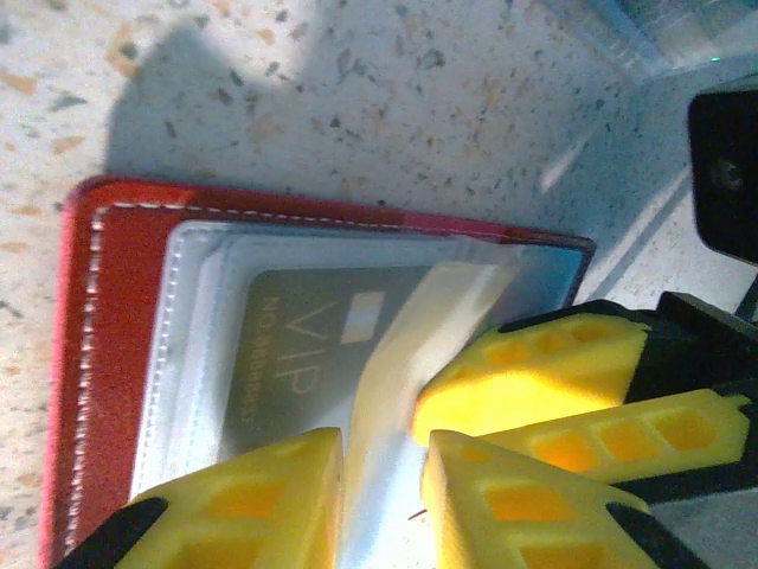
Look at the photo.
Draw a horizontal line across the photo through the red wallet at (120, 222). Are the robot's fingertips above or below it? The robot's fingertips appear below the red wallet at (120, 222) in the photo.
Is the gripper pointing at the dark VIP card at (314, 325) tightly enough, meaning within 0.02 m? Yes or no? No
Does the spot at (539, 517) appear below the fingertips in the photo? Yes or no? Yes.
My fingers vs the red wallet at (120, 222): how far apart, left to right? 3.4 cm to the left to line up with the red wallet at (120, 222).
